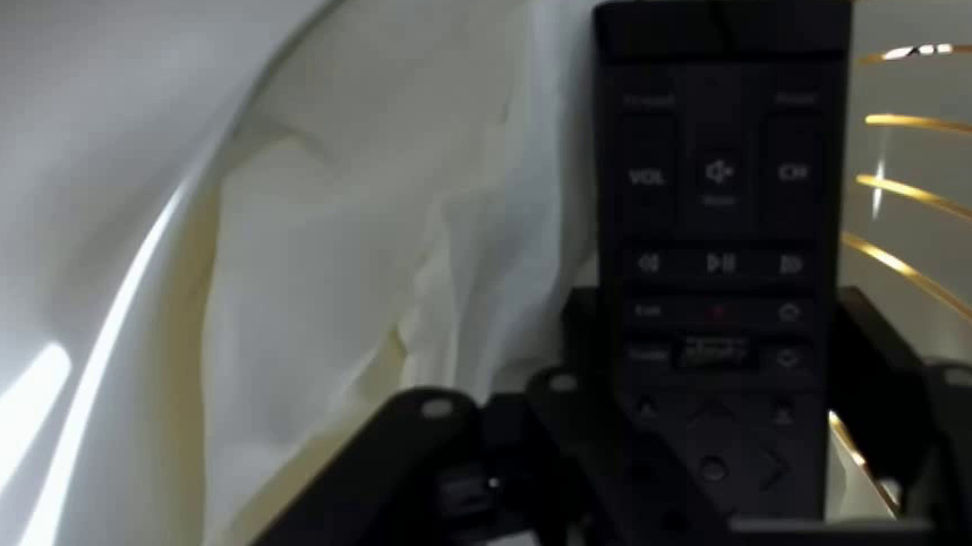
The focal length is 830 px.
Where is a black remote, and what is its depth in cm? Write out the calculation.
Position in the image: (723, 68)
Edges: (600, 258), (835, 258)
Apparent span = 835 − 600 = 235 px
Real span ≈ 4.0 cm
Depth = focal length × real span / apparent span = 830 × 4.0 / 235 = 14.1 cm
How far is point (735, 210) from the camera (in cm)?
14.0
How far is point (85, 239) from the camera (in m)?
0.237
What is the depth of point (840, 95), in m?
0.134
